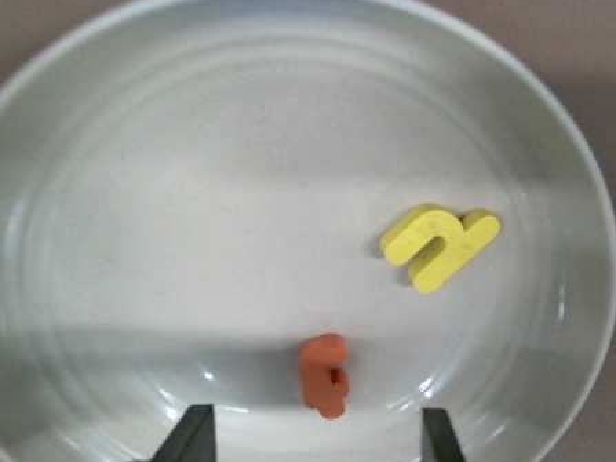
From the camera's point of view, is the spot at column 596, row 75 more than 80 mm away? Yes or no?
Yes

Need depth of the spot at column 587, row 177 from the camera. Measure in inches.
Around 6 in.

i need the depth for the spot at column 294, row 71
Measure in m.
It's roughly 0.15 m from the lens.

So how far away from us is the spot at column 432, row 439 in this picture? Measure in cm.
Estimated at 13 cm.

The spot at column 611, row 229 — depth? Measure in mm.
Its depth is about 145 mm.

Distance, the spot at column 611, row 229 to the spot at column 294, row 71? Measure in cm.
Estimated: 10 cm.

